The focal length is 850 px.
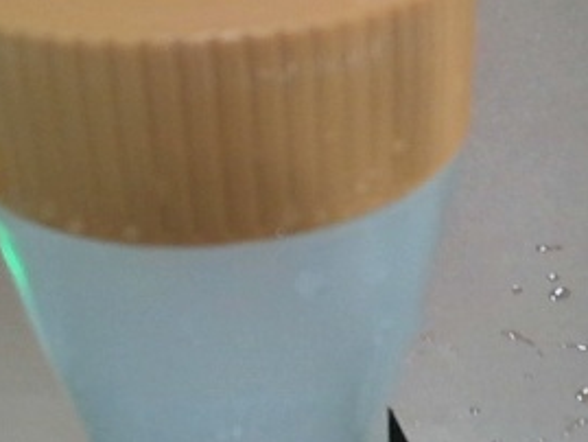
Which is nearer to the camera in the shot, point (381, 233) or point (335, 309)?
point (335, 309)

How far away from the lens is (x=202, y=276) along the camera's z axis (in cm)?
12.2

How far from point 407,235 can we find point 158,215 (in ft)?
0.698

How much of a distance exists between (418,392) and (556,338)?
8.1 centimetres

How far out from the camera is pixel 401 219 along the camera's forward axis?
0.325 metres

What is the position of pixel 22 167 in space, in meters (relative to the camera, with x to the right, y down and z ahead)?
(-0.040, -0.008, 0.126)

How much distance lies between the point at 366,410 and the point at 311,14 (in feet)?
0.231

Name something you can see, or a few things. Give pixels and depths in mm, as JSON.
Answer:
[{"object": "whitish bottle", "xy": [245, 401], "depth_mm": 126}]

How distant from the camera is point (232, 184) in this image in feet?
0.416

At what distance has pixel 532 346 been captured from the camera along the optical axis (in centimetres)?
41.7

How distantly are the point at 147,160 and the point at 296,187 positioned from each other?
2.4 cm

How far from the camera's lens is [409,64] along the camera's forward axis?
0.272 metres

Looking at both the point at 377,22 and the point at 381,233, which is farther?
the point at 381,233

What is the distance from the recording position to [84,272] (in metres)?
0.123

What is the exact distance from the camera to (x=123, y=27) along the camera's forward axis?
0.408ft

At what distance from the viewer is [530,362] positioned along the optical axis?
42.7 cm

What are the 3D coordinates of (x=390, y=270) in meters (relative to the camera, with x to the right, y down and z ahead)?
(0.036, 0.018, 0.320)

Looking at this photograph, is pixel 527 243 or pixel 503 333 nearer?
pixel 527 243
